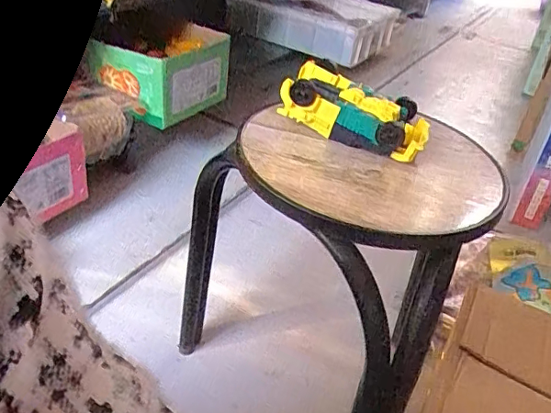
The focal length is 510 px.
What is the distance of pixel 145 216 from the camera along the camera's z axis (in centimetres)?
113.6

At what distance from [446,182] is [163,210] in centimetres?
76.0

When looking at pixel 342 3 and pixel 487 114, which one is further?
pixel 342 3

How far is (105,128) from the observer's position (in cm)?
109.8

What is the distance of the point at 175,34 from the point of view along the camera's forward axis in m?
1.339

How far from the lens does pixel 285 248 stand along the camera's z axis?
1064 millimetres

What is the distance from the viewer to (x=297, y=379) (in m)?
0.828

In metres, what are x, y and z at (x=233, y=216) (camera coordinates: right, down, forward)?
(-0.093, 0.021, 1.136)

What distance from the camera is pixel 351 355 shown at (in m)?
0.834

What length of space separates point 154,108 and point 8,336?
96.5 centimetres

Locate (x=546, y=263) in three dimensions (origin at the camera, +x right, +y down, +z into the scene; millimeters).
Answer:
(466, 98, 877)

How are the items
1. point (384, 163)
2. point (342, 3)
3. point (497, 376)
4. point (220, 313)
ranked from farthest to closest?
point (342, 3) > point (220, 313) > point (497, 376) > point (384, 163)

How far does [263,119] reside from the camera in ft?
1.872

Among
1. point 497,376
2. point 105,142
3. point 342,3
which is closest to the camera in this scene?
point 497,376

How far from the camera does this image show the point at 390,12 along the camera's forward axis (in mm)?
1819

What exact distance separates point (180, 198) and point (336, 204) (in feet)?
2.492

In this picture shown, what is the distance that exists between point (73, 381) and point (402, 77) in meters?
2.136

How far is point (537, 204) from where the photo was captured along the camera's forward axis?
119.3cm

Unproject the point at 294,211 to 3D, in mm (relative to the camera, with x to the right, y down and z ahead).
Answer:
(17, 4, 451)

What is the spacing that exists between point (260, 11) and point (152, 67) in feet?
3.032

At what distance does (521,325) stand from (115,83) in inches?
37.48

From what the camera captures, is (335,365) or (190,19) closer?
(335,365)

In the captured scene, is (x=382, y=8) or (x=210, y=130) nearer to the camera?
(x=210, y=130)
